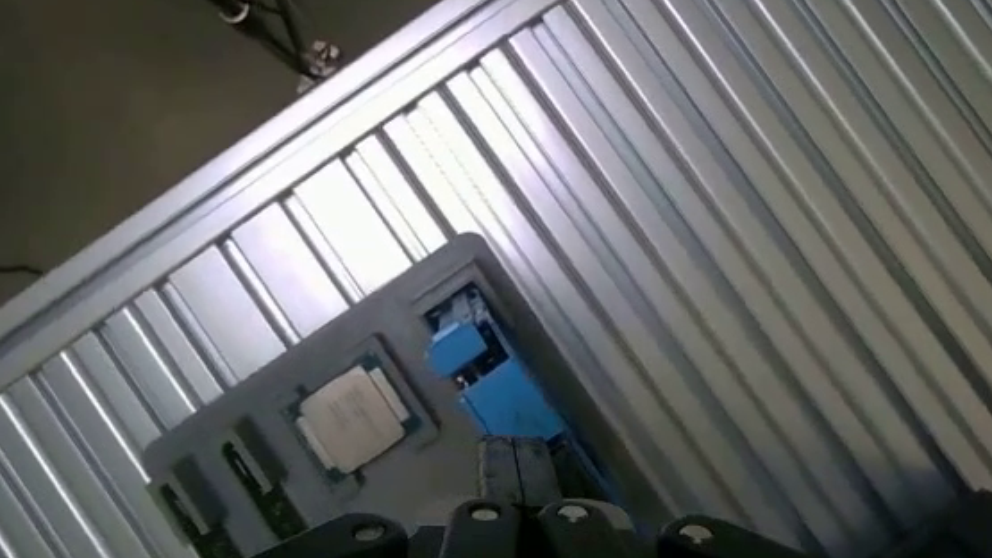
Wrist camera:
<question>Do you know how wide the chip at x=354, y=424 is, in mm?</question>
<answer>about 47 mm</answer>
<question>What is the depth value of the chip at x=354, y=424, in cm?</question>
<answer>about 33.6 cm</answer>
